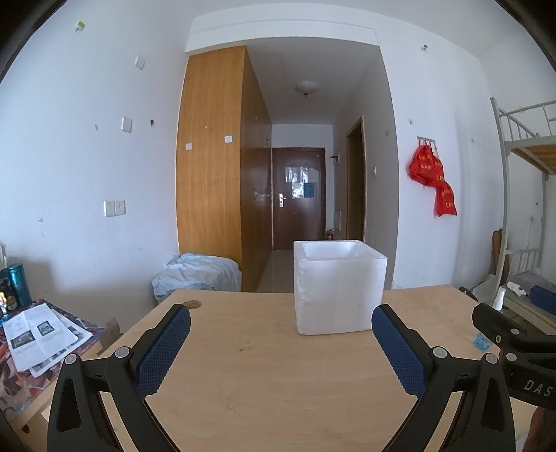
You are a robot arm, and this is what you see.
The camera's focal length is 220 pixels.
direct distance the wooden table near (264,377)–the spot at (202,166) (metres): 1.7
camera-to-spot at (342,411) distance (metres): 0.2
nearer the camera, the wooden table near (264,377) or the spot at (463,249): wooden table near (264,377)
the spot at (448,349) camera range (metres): 0.3
